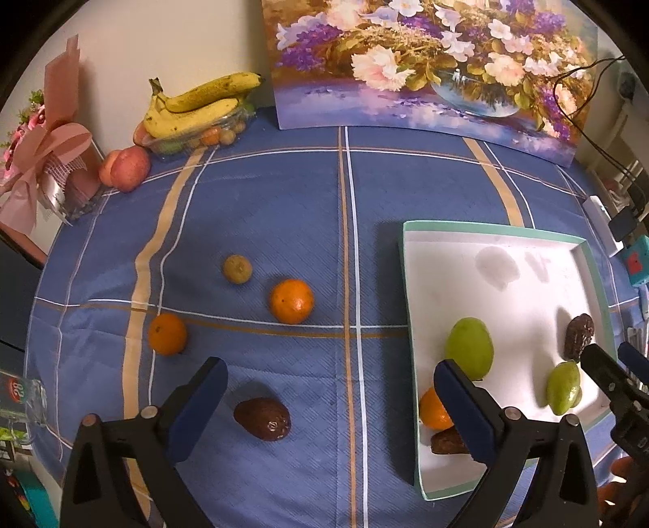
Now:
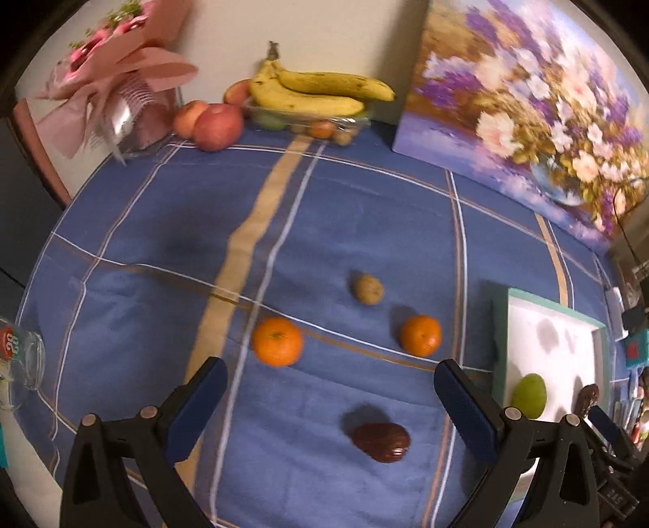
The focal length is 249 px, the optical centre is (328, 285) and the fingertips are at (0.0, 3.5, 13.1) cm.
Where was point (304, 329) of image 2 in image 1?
[191, 319]
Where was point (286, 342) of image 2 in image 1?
[165, 333]
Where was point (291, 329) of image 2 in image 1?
[172, 321]
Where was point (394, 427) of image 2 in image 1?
[264, 400]
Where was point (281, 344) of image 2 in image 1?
[162, 335]
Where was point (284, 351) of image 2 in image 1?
[166, 340]
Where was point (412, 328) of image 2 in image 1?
[274, 295]
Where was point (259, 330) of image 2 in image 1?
[150, 327]
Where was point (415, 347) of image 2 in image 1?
[280, 314]
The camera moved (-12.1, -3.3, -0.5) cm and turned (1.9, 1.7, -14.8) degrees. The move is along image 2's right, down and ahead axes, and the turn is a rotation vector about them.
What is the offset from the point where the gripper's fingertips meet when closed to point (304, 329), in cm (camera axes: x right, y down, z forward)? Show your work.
Match in image 1: (191, 319)
Lens distortion: too large to triangulate
Depth by eye ≈ 21.1 cm
Right of the camera = (x - centre x) × depth / focal length = (304 - 328) × 21.1 / 249 = -2.0 cm
Down from the camera = (y - centre y) × depth / focal length = (329 - 285) × 21.1 / 249 = 3.7 cm
Offset = (right, down, depth) - fingertips = (-2.0, 3.7, 21.1) - (0.0, 3.5, 13.1) = (-2.0, 0.2, 8.0) cm
Between the fingers? no
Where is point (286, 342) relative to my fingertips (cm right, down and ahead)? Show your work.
Match in image 1: (165, 333)
Lens distortion: too large to triangulate
Depth by eye ≈ 17.9 cm
Right of the camera = (x - centre x) × depth / focal length = (286 - 328) × 17.9 / 249 = -3.0 cm
Down from the camera = (y - centre y) × depth / focal length = (342 - 285) × 17.9 / 249 = 4.1 cm
Offset = (right, down, depth) - fingertips = (-3.0, 4.1, 17.9) - (0.0, 3.5, 13.1) = (-3.0, 0.6, 4.8) cm
Between the fingers? no
